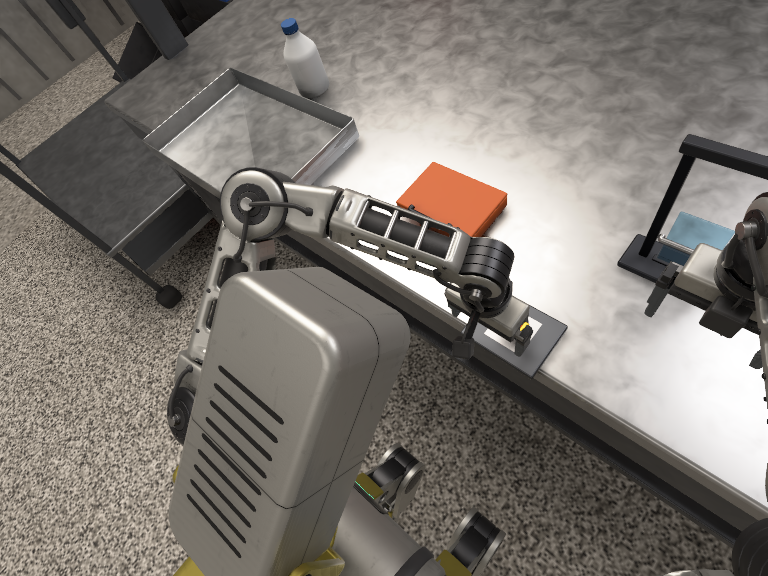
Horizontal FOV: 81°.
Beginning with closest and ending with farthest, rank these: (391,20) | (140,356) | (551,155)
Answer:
(551,155) → (391,20) → (140,356)

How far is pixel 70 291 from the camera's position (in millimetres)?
2396

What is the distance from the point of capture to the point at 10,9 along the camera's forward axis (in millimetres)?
3291

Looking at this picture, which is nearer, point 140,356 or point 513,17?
point 513,17

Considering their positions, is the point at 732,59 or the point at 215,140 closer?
the point at 732,59

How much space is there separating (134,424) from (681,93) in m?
2.20

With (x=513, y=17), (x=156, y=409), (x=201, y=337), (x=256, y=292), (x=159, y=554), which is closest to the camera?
(x=256, y=292)

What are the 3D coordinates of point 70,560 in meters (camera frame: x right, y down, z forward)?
(-1.170, 1.017, 1.668)

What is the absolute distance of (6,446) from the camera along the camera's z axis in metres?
1.99

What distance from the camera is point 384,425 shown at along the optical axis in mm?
1656

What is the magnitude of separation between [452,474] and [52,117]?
151.82 inches

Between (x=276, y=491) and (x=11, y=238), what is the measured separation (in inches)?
131.24

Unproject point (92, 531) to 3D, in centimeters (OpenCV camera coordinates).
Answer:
(-111.2, 92.9, 170.5)

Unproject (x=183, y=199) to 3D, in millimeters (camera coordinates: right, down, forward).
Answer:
(-998, -440, 2224)

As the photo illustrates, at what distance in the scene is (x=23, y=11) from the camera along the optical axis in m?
3.35

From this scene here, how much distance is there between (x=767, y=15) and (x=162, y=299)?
232.9 centimetres

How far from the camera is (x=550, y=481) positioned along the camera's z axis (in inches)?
56.86

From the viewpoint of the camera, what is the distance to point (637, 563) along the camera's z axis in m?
1.29

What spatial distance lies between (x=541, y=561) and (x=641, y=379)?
2.991 feet

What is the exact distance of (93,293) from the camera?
7.707 feet

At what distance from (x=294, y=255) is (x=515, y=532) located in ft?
4.82

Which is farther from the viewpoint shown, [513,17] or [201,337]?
[513,17]

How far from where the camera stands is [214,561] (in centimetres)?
35.4
